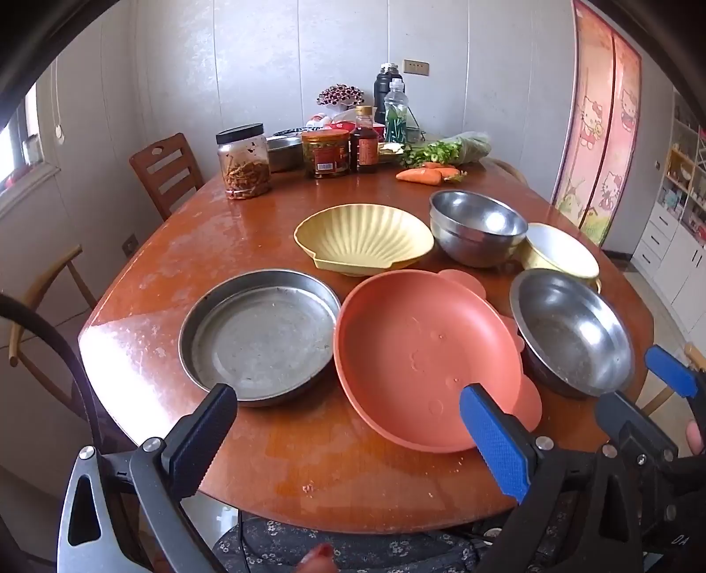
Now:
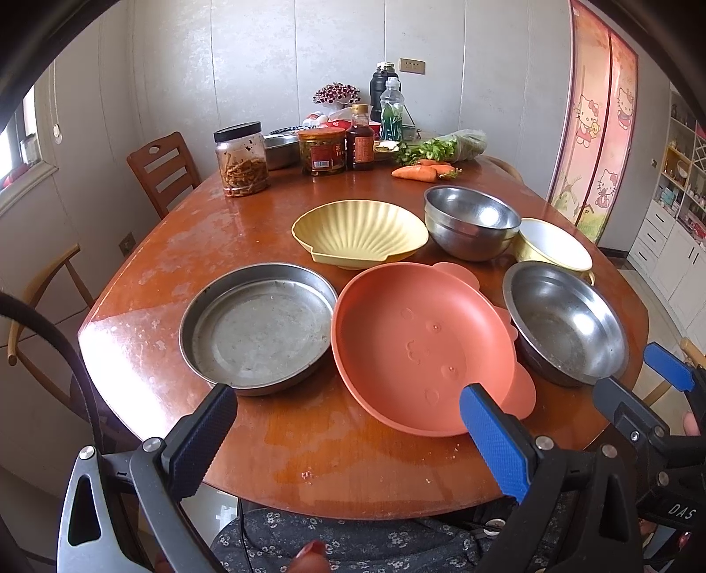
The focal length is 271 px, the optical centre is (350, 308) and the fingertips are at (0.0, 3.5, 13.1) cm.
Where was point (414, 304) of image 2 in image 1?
[419, 313]
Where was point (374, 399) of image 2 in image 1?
[376, 412]
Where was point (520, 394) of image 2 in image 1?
[527, 407]
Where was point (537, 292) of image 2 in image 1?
[544, 299]
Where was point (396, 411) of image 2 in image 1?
[398, 425]
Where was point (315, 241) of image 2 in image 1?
[318, 246]
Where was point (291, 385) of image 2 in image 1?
[293, 397]
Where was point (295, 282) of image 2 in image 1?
[297, 289]
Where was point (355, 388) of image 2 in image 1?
[357, 400]
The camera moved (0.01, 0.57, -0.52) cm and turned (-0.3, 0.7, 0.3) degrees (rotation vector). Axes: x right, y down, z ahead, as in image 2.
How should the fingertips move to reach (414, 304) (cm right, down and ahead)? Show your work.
Same point in image 1: (419, 313)
Lens distortion: small
With the camera's turn undone = (419, 313) rotated by (0.3, -0.7, -0.3) degrees = (416, 311)
Disparity in y = 311 - 304 = 7 px, too small to triangulate
Depth ≈ 23.3 cm
Right of the camera = (x - centre x) · depth / focal length = (414 - 350) · 23.3 / 271 = 5.5 cm
Down from the camera = (y - centre y) · depth / focal length = (304 - 308) · 23.3 / 271 = -0.3 cm
Offset = (right, down, depth) - fingertips = (5.5, -0.3, 23.3) - (0.0, 3.5, 13.1) = (5.5, -3.8, 10.2) cm
Between the fingers? no
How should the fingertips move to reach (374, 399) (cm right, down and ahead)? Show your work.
Same point in image 1: (376, 412)
Lens distortion: too large to triangulate
Depth ≈ 16.2 cm
Right of the camera ≈ 1.5 cm
Down from the camera ≈ 5.7 cm
Offset = (right, down, depth) - fingertips = (1.5, 5.7, 16.2) - (0.0, 3.5, 13.1) = (1.5, 2.2, 3.1) cm
Between the fingers? no
